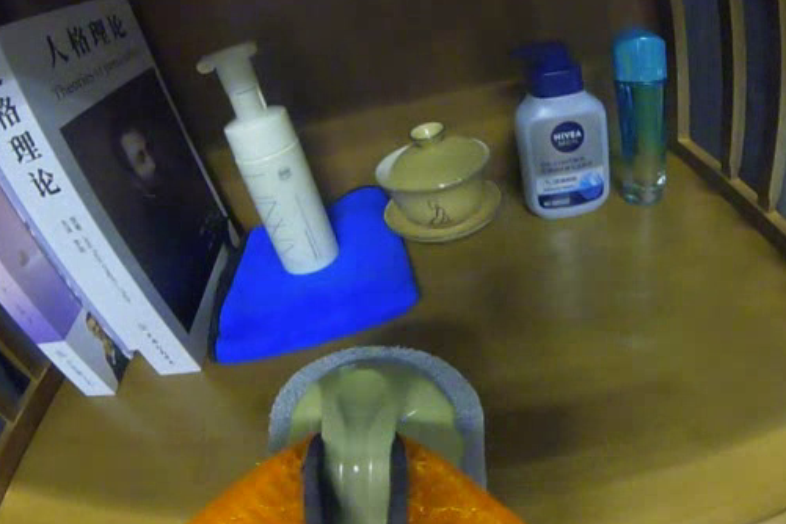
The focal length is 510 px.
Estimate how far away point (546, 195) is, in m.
0.343
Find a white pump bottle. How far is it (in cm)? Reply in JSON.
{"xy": [262, 137], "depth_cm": 30.4}
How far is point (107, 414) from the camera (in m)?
0.301
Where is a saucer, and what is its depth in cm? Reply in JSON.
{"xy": [400, 223], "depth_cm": 37.1}
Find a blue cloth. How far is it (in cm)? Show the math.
Position in the image: (289, 314)
Endpoints: (221, 309), (402, 244)
Span in the image = √((402 − 221)² + (309 − 244)²) = 192 px
Actual span ≈ 13.1 cm
Depth = focal length × actual span ÷ span in the image = 510 × 13.1 ÷ 192 = 34.8 cm
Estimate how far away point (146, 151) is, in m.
0.318
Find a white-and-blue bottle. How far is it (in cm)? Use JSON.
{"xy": [562, 113], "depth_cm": 29.9}
